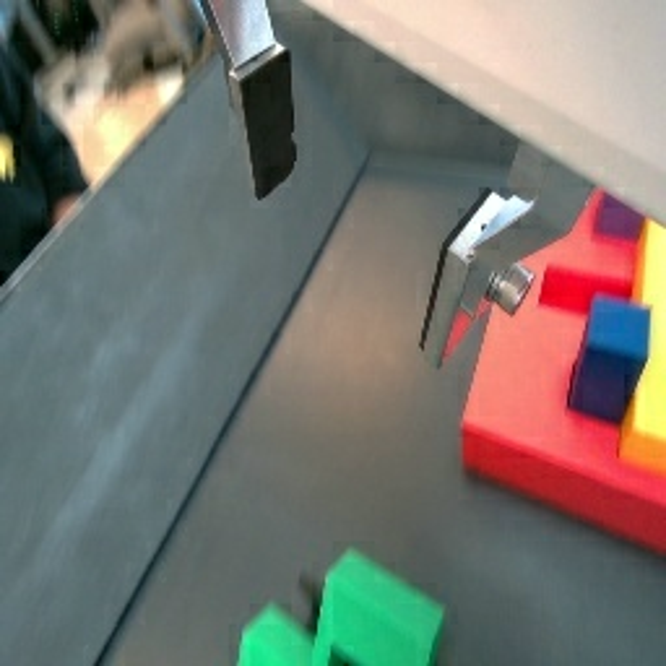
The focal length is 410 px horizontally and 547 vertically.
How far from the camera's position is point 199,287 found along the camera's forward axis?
0.423m

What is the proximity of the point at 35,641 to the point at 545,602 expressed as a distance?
37.4cm

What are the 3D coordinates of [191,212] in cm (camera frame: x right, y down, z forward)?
(-14.5, -9.8, 43.7)

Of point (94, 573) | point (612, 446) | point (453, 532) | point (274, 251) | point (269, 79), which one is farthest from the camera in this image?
point (274, 251)

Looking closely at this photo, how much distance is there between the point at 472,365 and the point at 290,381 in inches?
7.01

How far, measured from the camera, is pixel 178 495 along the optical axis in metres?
0.372

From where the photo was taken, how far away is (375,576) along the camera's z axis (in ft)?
0.771

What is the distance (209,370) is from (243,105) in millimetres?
297

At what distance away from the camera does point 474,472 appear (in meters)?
0.325

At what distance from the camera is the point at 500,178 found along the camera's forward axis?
0.487 meters

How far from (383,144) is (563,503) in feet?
1.302

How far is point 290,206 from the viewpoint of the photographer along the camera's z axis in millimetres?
496

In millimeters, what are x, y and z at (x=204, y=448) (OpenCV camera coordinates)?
(-117, 84, 391)

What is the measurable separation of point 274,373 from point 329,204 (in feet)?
0.627

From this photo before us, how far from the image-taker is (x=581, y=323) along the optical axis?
30.6 centimetres

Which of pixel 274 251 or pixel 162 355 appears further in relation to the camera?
pixel 274 251

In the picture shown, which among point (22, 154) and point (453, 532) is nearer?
point (453, 532)

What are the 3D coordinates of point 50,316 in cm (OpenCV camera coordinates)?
(-24.5, -1.1, 35.9)

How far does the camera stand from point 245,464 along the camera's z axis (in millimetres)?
383

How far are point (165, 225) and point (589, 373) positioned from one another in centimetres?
38.7

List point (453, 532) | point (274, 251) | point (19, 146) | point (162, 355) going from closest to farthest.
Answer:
point (453, 532)
point (162, 355)
point (274, 251)
point (19, 146)

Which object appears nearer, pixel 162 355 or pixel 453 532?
pixel 453 532

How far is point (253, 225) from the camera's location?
467 mm
